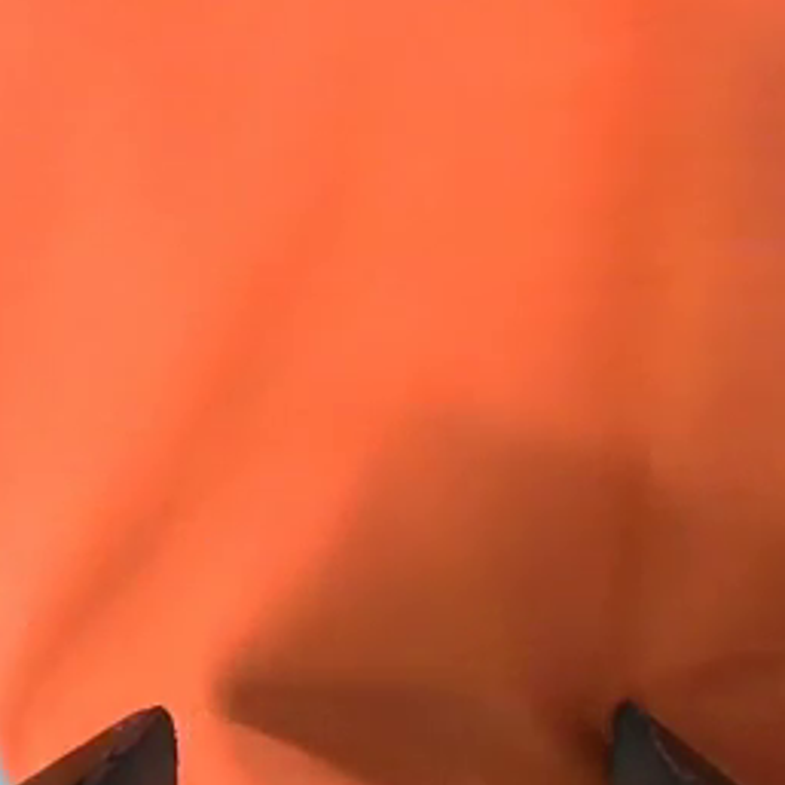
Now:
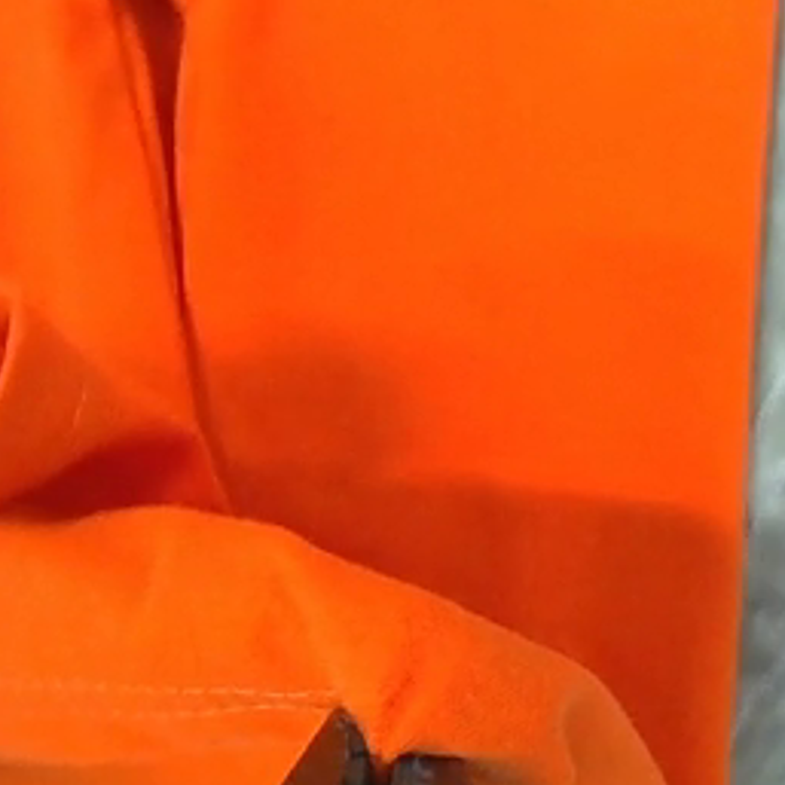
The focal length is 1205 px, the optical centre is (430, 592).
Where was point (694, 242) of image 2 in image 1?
out of view
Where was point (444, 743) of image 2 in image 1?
moved
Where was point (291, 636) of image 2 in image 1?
moved
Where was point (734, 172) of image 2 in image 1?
out of view
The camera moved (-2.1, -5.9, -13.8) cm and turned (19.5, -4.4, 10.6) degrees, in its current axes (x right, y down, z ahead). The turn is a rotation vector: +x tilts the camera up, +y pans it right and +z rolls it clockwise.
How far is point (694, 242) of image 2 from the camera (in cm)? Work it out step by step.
Same point in image 1: out of view, so can't triangulate
Depth by eye ≈ 22.3 cm
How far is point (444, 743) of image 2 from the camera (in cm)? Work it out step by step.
Same point in image 1: it moved, so can't triangulate
Depth by eye ≈ 13.4 cm
